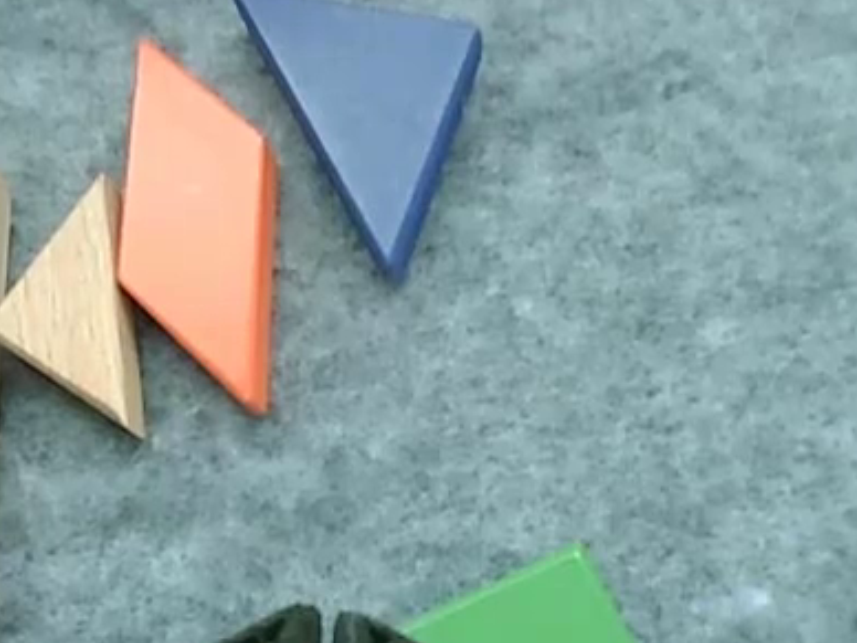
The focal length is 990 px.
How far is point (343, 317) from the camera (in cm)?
16.8
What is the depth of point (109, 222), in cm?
17.1
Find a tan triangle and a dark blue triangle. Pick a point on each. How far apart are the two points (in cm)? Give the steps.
Tan triangle: at (67, 319), depth: about 16.5 cm
Dark blue triangle: at (376, 82), depth: about 16.9 cm
Difference in the image plane: about 6.5 cm
Depth difference = 16.9 - 16.5 = 0.4 cm
Total distance = sqrt(difference in the image plane^2 + depth difference^2) = sqrt(6.5^2 + 0.4^2) = 6.5 cm
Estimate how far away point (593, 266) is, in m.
0.165
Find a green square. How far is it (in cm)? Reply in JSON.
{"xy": [544, 639], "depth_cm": 13.8}
